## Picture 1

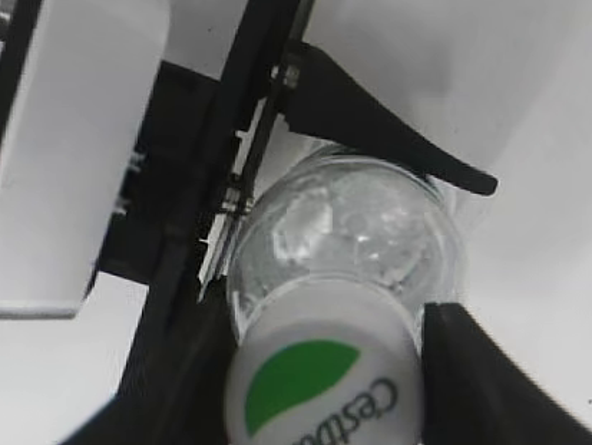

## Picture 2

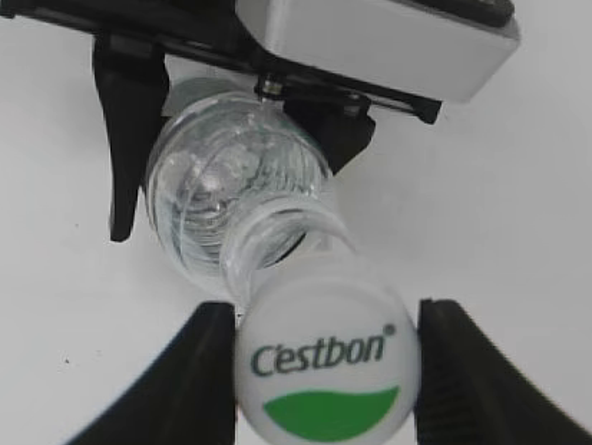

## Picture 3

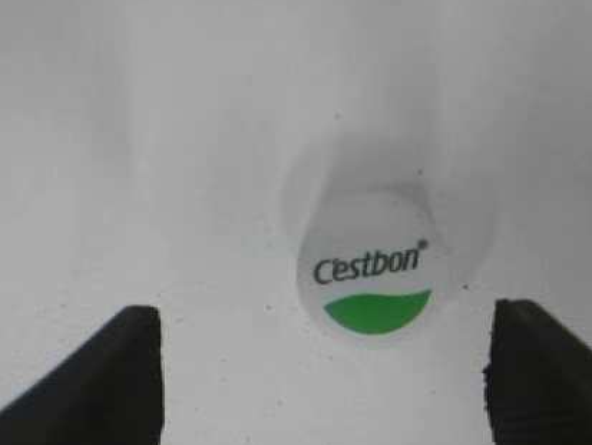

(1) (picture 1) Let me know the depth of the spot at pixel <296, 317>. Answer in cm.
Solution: 10.6 centimeters
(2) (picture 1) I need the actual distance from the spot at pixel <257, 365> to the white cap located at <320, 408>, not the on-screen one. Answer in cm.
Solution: 1.1 centimeters
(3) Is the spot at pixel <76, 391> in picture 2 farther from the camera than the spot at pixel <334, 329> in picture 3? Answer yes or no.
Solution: Yes
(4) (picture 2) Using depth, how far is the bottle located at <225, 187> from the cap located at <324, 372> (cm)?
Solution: 9.1 centimeters
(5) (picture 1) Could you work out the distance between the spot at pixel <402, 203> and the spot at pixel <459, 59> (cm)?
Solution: 10.8 centimeters
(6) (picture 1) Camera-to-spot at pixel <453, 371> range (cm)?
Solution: 9.5 centimeters
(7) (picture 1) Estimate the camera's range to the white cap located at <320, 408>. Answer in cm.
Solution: 10.4 centimeters
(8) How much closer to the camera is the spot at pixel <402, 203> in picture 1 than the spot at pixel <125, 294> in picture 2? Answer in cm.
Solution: 16.0 centimeters
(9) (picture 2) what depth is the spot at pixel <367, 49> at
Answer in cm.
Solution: 17.1 centimeters
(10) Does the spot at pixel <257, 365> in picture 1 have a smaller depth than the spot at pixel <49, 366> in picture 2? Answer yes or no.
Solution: Yes
